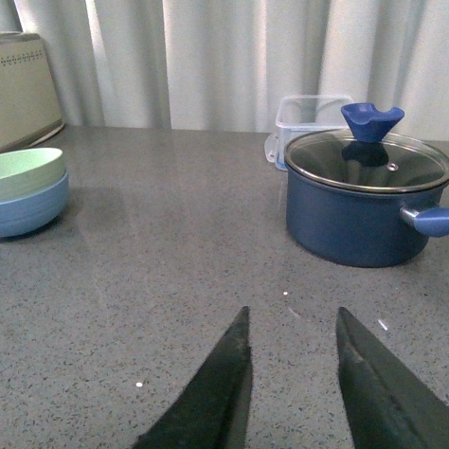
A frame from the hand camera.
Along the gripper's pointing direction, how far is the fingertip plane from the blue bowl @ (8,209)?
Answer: 26.7 cm
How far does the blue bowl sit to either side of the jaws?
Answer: 26.1 cm to the left
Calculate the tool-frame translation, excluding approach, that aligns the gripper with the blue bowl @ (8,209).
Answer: 26.1 cm to the left, 10.3 cm down
